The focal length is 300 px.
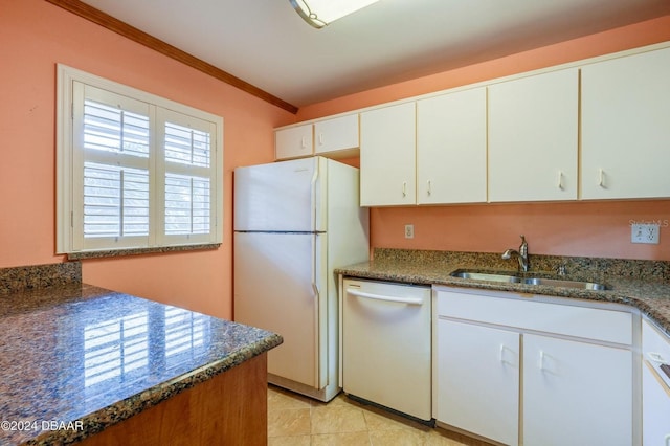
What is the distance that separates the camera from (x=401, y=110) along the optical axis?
2.05 metres

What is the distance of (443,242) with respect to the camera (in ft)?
7.32

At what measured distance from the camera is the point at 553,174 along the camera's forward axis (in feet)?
5.37

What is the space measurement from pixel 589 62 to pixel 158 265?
2.66 meters

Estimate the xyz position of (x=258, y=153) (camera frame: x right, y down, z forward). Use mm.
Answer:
(-649, -587, 2553)

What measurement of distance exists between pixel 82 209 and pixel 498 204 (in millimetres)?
2445

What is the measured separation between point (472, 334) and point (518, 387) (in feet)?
1.01

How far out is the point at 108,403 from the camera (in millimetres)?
530

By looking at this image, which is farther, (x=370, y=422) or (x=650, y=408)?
(x=370, y=422)

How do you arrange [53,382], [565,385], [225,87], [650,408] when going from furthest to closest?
1. [225,87]
2. [565,385]
3. [650,408]
4. [53,382]

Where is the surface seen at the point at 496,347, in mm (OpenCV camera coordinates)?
(822, 630, 1538)

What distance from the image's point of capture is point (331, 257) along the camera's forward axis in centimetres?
200

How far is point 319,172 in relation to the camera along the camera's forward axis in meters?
1.91

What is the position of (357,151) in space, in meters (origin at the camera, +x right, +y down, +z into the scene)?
(0.18, -0.56, 2.36)

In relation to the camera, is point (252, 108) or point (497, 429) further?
point (252, 108)

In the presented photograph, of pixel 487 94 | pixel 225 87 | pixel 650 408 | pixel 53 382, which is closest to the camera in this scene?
pixel 53 382

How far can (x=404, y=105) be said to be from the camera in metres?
2.04

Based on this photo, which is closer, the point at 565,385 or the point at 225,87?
the point at 565,385

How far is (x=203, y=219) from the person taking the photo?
2115mm

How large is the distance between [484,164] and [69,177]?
7.31ft

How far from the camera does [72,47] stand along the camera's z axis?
1.53 metres

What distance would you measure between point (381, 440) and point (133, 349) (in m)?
1.48

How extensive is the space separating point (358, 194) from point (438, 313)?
1.04m
